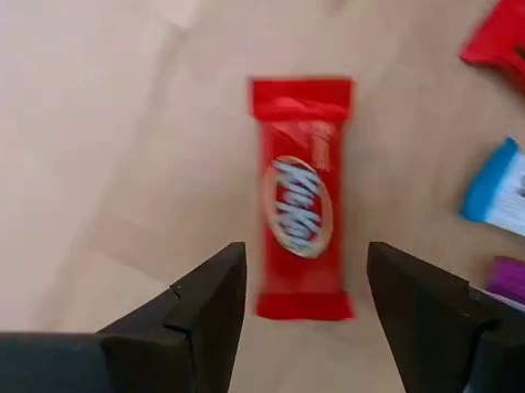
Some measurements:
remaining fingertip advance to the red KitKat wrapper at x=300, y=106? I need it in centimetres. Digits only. 3.8
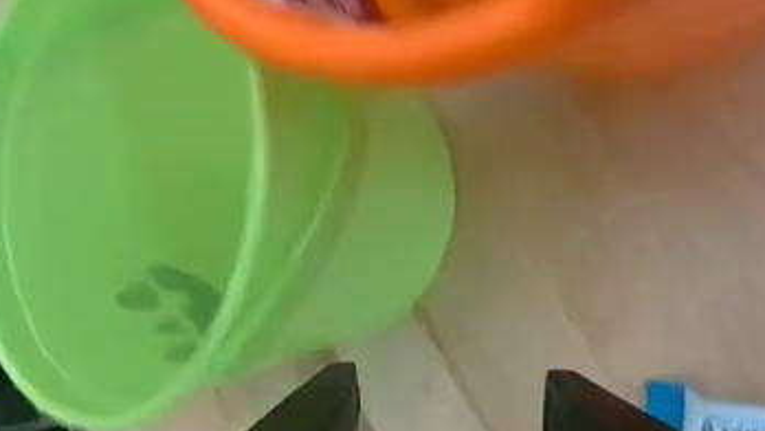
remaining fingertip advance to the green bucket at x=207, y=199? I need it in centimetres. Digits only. 20.1
